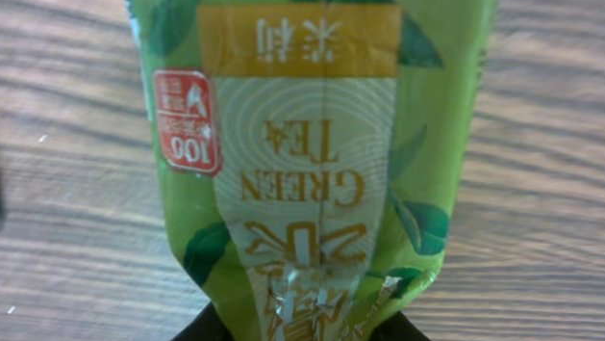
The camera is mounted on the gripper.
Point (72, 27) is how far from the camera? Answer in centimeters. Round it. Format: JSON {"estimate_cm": 8}
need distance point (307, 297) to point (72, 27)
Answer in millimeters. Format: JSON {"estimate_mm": 92}
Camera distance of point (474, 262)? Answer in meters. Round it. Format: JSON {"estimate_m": 0.11}
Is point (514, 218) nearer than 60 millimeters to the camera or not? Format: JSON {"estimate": false}
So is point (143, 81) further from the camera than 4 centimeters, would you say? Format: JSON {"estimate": true}
